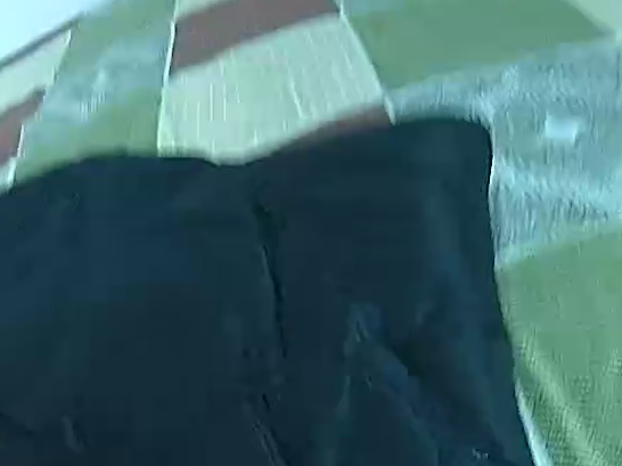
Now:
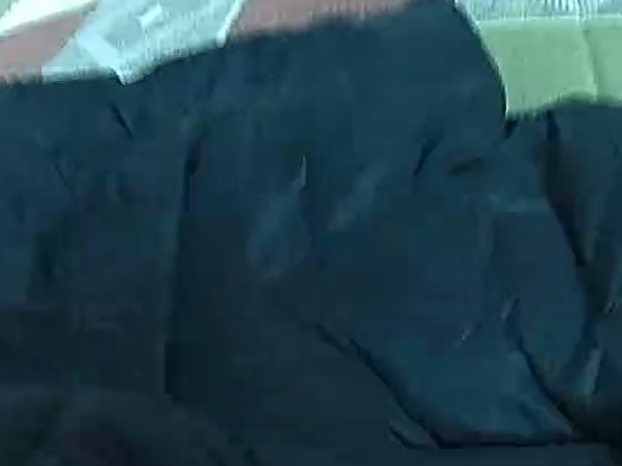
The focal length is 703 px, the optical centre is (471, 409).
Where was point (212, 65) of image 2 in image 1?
out of view
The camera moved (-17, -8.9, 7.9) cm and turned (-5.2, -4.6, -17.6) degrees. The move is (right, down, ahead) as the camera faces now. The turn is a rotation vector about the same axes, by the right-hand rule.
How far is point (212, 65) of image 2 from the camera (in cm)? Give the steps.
Same point in image 1: out of view, so can't triangulate
Estimated depth ≈ 18.8 cm
